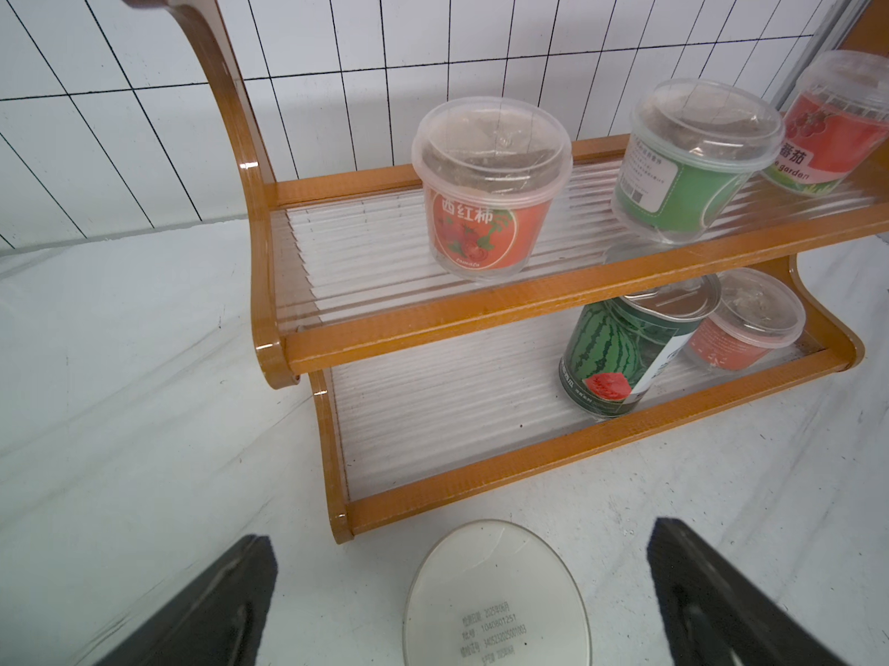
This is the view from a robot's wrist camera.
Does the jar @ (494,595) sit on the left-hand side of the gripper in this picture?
No.

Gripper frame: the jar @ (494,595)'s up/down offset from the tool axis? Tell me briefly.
90 mm down.

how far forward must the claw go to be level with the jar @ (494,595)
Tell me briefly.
40 mm or so.

